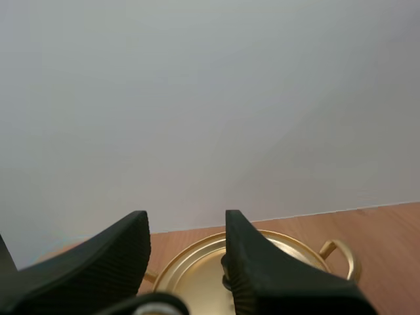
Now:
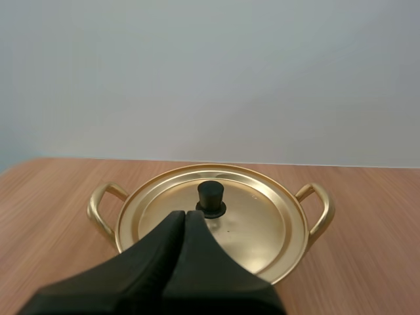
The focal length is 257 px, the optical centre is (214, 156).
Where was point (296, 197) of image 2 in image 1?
[321, 254]
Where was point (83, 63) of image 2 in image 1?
[104, 154]
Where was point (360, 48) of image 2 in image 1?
[351, 97]
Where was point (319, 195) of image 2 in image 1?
[341, 251]
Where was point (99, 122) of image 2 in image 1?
[123, 203]
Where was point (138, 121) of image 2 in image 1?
[158, 197]
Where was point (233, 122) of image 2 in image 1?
[248, 183]
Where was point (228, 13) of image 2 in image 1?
[225, 91]
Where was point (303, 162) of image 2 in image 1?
[325, 210]
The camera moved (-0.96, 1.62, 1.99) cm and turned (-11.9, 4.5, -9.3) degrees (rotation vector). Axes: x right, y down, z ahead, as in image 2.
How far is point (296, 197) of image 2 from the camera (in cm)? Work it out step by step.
In image 1: (321, 254)
Lens distortion: small
Corrected for the turn = (321, 254) rotated by (11.9, -4.5, 9.3) degrees = (281, 208)
Shift in x = 281 − 296 = -15 px
Pixels from centre = 281 − 214 = 67 px
Depth = (focal length × move right − pixels from centre × move ahead) / shift = (257 × (-0.96) − 67 × 1.99) / (-15) = (-246.72 − 133.33) / (-15) = -380.05 / (-15) = 25.3 cm
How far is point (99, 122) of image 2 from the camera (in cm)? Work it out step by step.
In image 1: (123, 203)
Lens distortion: small
Corrected for the turn = (123, 203) rotated by (11.9, -4.5, 9.3) degrees = (98, 133)
Shift in y = 133 − 122 = 11 px
Pixels from centre = 133 − 156 = -23 px
Depth = (focal length × move down − pixels from centre × move ahead) / shift = (257 × 1.62 − (-23) × 1.99) / 11 = (416.34 − (-45.77)) / 11 = 462.11 / 11 = 42.0 cm
